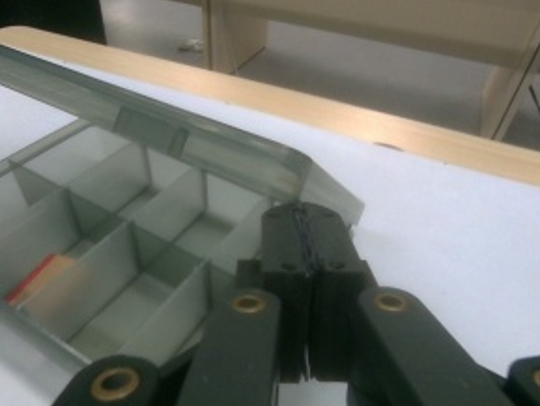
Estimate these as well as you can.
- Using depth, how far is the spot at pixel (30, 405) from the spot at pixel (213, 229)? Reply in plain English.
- Straight-line distance, the spot at pixel (30, 405) to the spot at pixel (213, 229): 13.4 cm.
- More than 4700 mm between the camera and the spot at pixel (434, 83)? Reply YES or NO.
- NO
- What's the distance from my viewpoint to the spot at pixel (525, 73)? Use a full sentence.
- The spot at pixel (525, 73) sits 139.6 cm from the camera.
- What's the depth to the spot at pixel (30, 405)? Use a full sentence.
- The range from the camera to the spot at pixel (30, 405) is 17.7 cm.
